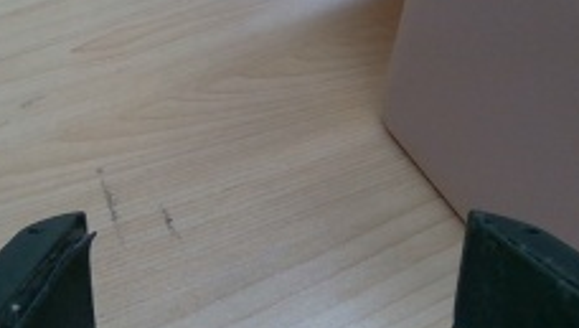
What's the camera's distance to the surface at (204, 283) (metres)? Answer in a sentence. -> Looking through the camera, the surface at (204, 283) is about 0.212m away.
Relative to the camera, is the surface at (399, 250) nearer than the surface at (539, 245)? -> Nope
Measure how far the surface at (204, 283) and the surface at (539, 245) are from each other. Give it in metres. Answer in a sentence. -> The surface at (204, 283) and the surface at (539, 245) sit about 0.146m from each other.
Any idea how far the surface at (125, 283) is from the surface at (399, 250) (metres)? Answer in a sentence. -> The real-world distance between the surface at (125, 283) and the surface at (399, 250) is approximately 0.111m.
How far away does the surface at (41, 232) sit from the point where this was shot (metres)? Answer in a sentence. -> From the viewpoint of this photo, the surface at (41, 232) is 0.086m away.
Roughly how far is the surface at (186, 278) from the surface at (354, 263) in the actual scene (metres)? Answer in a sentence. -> The surface at (186, 278) and the surface at (354, 263) sit about 0.067m from each other.
